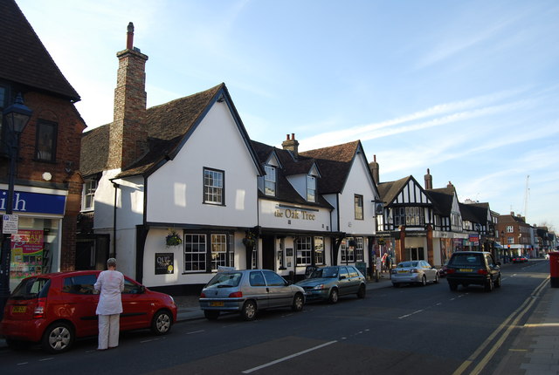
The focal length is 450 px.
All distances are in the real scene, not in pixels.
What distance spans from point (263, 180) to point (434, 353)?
16521mm

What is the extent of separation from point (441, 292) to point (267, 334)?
13350mm

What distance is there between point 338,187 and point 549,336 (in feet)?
67.0

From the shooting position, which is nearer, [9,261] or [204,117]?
[9,261]

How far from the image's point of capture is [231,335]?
34.9 feet

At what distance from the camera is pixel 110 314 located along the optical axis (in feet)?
30.3

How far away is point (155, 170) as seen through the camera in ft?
59.0

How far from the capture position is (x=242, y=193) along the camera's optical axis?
22.0 m

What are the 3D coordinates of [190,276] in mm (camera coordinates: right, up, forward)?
(-3803, -3803, 19297)

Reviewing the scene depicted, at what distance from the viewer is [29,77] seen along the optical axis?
14.4 meters

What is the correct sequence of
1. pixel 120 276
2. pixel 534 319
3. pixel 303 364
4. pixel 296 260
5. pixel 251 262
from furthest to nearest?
pixel 296 260 → pixel 251 262 → pixel 534 319 → pixel 120 276 → pixel 303 364

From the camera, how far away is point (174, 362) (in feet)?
25.7

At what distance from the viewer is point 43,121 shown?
14742mm

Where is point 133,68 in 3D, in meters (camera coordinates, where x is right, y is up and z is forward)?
(-6.29, 5.12, 19.33)

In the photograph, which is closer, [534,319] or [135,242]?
[534,319]

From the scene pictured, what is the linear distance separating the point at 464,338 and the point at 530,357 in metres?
2.32

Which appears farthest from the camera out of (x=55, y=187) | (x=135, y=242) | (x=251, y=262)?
(x=251, y=262)

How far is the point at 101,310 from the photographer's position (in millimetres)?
9195

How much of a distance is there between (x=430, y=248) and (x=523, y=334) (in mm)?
40628

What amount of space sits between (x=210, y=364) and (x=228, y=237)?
13760 mm

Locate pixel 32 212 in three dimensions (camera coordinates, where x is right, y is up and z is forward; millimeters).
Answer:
(-7739, -781, 14109)

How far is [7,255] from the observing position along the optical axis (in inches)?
416

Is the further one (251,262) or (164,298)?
(251,262)
